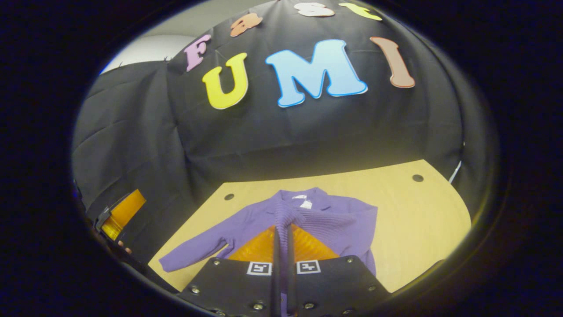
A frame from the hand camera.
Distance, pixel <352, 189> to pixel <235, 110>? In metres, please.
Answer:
about 0.645m
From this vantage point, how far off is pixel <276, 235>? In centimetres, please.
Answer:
about 11.5cm
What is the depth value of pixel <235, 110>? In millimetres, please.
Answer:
about 617mm
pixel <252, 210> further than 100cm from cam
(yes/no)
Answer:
no
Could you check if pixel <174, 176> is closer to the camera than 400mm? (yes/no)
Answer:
no
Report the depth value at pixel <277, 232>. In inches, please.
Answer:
about 4.9in
